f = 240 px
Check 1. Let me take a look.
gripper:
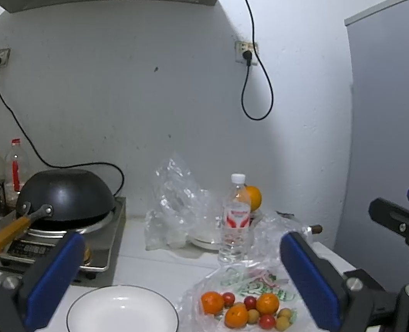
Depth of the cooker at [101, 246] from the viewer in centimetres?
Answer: Maybe 43.4 centimeters.
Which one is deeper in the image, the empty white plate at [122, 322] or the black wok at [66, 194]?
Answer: The more distant is the black wok.
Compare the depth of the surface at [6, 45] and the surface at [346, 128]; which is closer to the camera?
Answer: The surface at [6, 45] sits closer.
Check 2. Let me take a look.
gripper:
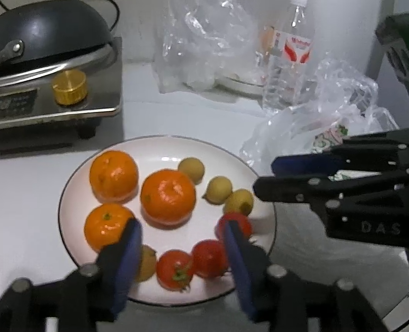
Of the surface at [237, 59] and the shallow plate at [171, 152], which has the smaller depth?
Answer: The nearer one is the shallow plate at [171, 152].
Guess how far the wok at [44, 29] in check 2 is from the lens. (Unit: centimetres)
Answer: Estimated at 26.0 centimeters.
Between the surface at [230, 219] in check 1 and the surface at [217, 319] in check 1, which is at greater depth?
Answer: My answer is the surface at [230, 219] in check 1.
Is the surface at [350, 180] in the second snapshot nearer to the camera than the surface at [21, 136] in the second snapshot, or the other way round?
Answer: The surface at [350, 180] in the second snapshot is nearer.
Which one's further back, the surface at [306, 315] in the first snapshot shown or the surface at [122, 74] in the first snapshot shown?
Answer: That's the surface at [122, 74] in the first snapshot shown.
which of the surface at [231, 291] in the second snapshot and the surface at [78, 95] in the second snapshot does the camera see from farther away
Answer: It's the surface at [78, 95] in the second snapshot.
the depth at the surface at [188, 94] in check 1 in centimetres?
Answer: Close to 80.3 centimeters.
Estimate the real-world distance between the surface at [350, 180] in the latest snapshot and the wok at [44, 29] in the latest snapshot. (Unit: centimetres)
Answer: The distance is about 42.2 centimeters.
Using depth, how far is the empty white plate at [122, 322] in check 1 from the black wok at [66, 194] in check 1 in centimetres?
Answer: roughly 34.4 centimeters
